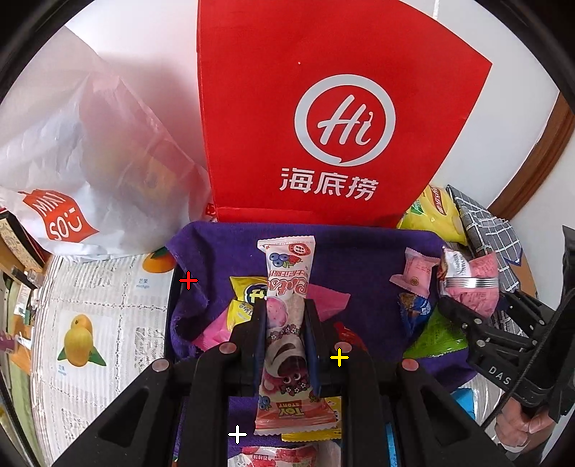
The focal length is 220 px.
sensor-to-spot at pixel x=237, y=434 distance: 12.9 cm
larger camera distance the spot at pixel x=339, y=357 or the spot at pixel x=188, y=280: The spot at pixel x=188, y=280
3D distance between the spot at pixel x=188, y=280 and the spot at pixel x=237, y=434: 14.9 cm
